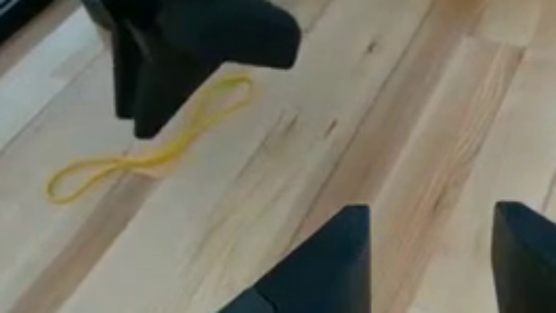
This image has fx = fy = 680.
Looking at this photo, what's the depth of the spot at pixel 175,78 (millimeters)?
Approx. 383mm.

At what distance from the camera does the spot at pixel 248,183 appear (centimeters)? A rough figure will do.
Approx. 41cm.

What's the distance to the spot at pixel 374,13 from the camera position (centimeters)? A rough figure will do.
Approx. 50cm.

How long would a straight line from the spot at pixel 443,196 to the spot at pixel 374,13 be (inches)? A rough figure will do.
Approx. 7in.

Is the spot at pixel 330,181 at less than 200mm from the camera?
No.

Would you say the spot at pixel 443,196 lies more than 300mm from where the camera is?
Yes.

